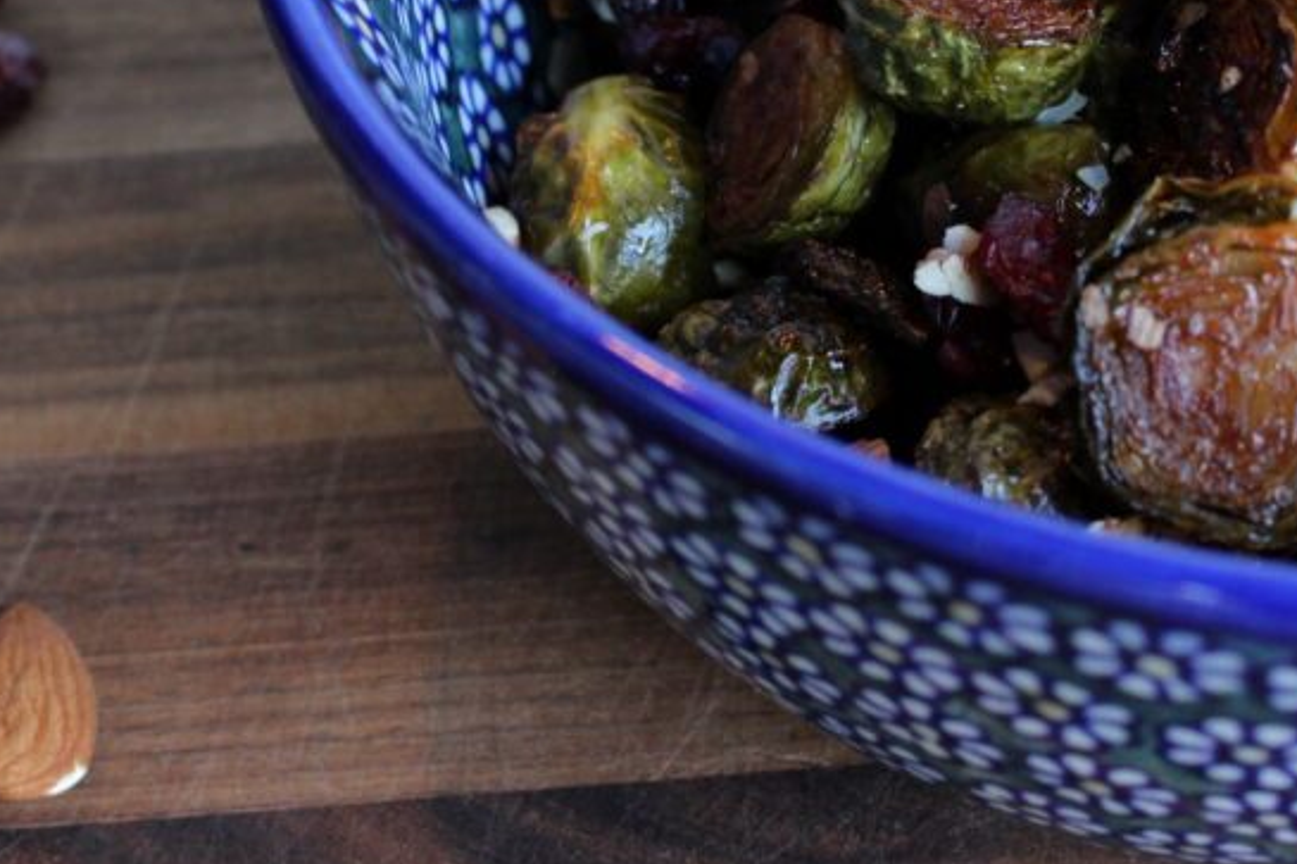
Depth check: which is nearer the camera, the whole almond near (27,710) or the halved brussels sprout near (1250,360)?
halved brussels sprout
